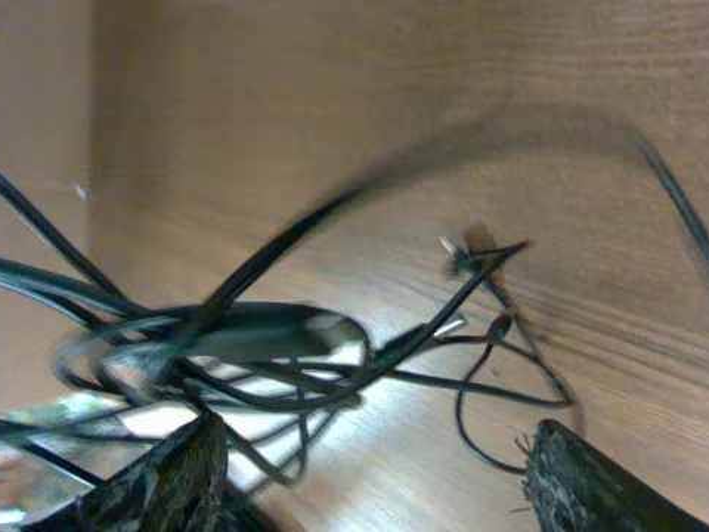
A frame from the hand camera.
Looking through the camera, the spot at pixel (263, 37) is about 0.519 m away.
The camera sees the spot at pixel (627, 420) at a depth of 0.281 m.
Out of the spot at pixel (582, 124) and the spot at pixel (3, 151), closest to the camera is the spot at pixel (582, 124).
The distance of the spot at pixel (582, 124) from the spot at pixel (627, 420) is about 0.184 m.
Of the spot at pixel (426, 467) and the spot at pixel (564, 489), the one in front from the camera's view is the spot at pixel (564, 489).
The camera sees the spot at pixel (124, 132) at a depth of 0.791 m.
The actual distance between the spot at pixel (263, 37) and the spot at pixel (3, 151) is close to 0.565 m.
